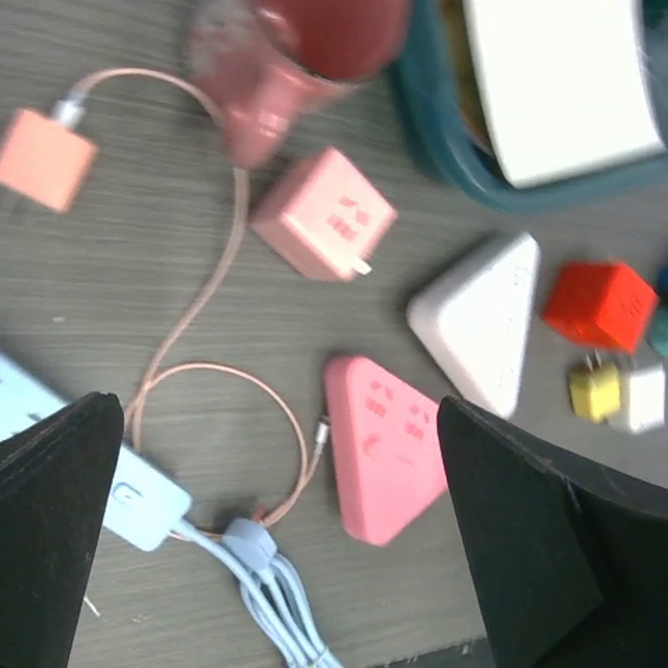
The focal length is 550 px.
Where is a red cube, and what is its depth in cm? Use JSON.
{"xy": [601, 305], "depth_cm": 45.6}
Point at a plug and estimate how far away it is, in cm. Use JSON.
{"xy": [42, 160], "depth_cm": 29.1}
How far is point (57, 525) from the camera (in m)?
0.107
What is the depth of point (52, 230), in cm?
32.1
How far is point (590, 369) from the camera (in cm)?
52.0
